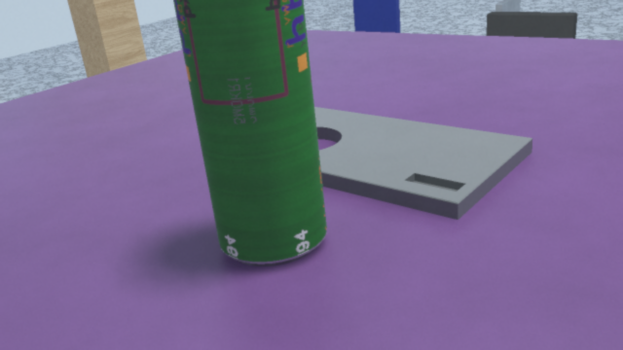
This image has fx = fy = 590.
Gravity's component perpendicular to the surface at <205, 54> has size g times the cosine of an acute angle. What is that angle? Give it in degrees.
90 degrees

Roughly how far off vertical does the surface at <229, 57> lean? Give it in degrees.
0 degrees

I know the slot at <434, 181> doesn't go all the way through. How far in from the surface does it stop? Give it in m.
0.005 meters

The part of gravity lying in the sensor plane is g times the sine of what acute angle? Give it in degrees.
66 degrees

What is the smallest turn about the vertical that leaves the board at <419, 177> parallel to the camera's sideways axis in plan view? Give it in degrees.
39 degrees

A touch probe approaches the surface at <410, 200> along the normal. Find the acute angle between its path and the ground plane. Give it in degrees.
0 degrees

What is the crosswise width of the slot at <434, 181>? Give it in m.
0.011 meters

